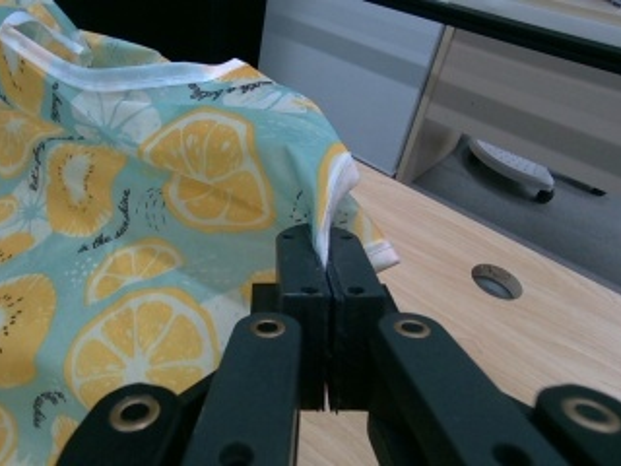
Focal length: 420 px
Between the garment at pixel (90,224) and point (264,171), which is nearer the lens?
Point (264,171).
Find which of point (579,228) and point (478,278) lies farther from the camera.
Point (579,228).
I need to know: is point (346,288) nearer the camera than point (486,24) is? Write 1 for yes and 0 for no.
1
At what distance from the camera does point (80,356) appear?
15.7 cm.
How much distance separates the camera from point (125,200)?
18.4 cm.
Point (486,24) and the garment at pixel (90,224): distance?
106.6 cm.
